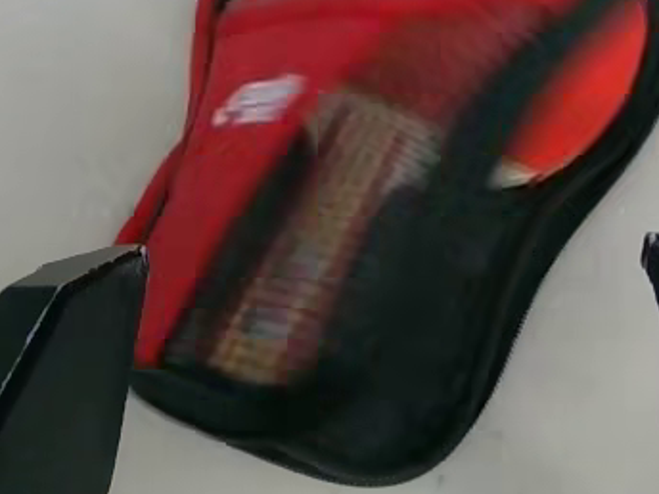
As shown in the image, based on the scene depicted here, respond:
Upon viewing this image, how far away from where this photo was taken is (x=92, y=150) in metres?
0.25

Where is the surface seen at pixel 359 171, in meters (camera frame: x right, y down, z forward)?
(0.008, -0.022, 0.216)

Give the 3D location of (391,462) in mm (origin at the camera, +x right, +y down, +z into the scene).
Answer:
(18, 61, 221)

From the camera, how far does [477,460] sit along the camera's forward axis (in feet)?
0.73

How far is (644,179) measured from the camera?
0.852 ft

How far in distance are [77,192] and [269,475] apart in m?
0.11

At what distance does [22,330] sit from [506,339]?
186mm

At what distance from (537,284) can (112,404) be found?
0.18 m

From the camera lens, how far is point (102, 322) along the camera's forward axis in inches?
3.35

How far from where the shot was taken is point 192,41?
0.26 m

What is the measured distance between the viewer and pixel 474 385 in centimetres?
23.1

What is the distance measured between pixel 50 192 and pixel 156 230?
0.04 meters

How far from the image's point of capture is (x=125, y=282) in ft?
0.31

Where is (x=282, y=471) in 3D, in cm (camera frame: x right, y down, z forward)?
(-1.3, 6.3, 21.7)

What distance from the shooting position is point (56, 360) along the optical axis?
0.07 m

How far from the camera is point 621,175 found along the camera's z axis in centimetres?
25.9
